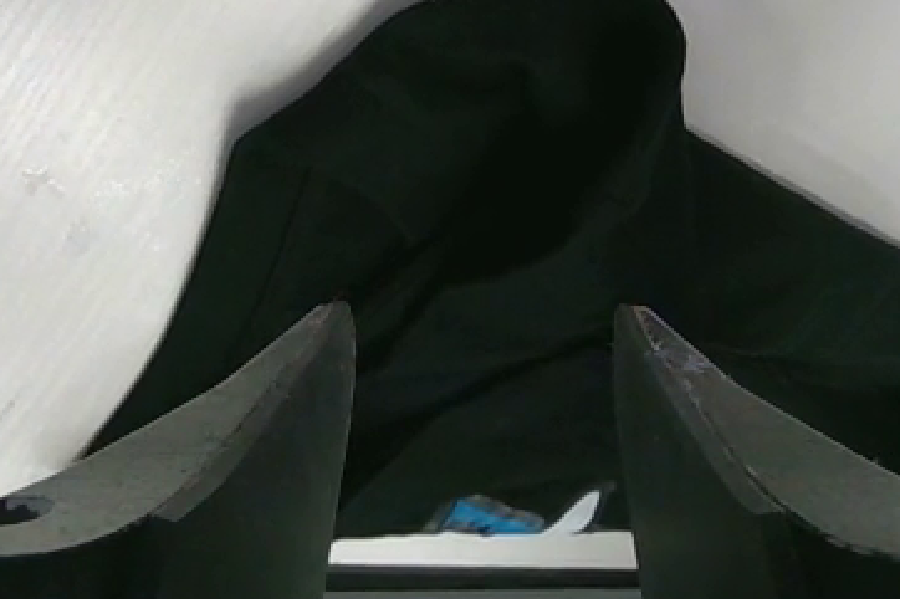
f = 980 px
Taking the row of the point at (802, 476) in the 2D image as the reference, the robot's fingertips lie above it.
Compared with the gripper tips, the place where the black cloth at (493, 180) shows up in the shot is higher.
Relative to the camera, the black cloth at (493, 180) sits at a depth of 29.7 cm.
